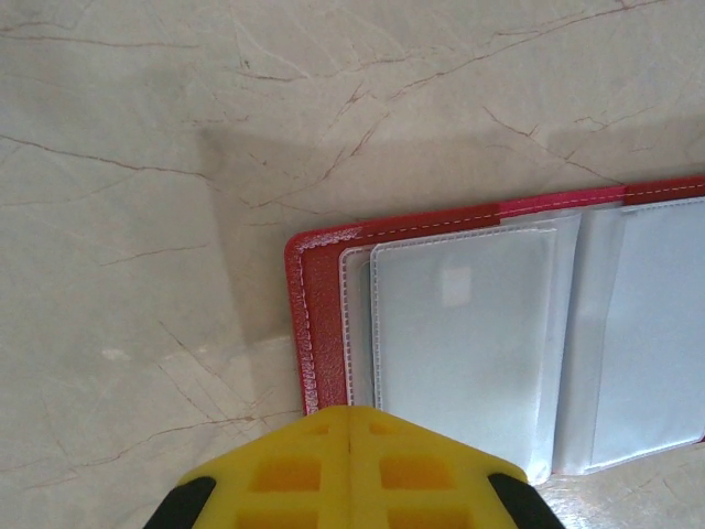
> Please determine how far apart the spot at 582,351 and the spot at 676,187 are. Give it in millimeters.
about 57mm
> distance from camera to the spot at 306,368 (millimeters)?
about 115mm
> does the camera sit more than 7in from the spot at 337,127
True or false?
false
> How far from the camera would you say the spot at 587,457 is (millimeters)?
about 149mm
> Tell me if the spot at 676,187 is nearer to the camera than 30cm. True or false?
true
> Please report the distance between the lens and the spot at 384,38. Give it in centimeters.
about 9.9cm
